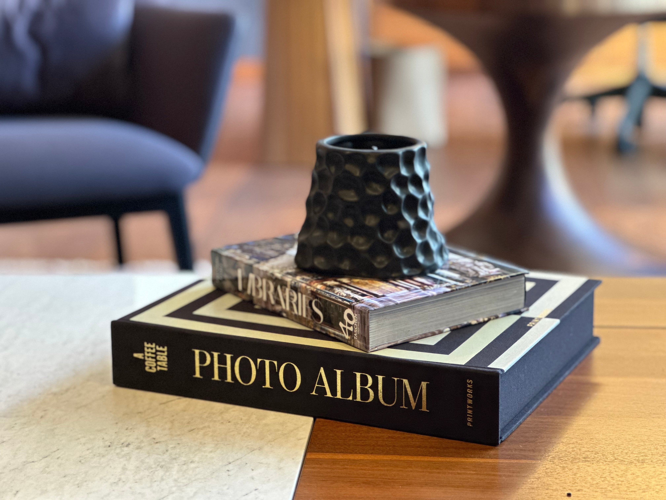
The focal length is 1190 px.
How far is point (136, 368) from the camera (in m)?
0.955
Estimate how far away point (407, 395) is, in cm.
86.8
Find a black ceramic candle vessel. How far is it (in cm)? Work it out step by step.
Position in the image: (370, 210)
Opposite edges: (366, 134), (374, 277)
Apparent size = sqrt((374 - 366)^2 + (277 - 134)^2) = 143 px
Actual size: about 11.1 cm
Depth = focal length * actual size / apparent size = 1190 * 11.1 / 143 = 92.4 cm
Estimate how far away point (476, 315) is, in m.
0.924
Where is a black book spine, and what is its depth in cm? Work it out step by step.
Position in the image: (308, 381)
Opposite edges: (114, 351), (497, 410)
Apparent size = sqrt((497 - 114)^2 + (410 - 351)^2) = 388 px
Actual size: about 29.2 cm
Depth = focal length * actual size / apparent size = 1190 * 29.2 / 388 = 89.6 cm
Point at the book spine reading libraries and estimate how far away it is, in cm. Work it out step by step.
Position in the image: (298, 302)
Opposite edges: (223, 267), (367, 331)
Apparent size = sqrt((367 - 223)^2 + (331 - 267)^2) = 158 px
Actual size: about 12.2 cm
Depth = focal length * actual size / apparent size = 1190 * 12.2 / 158 = 91.9 cm
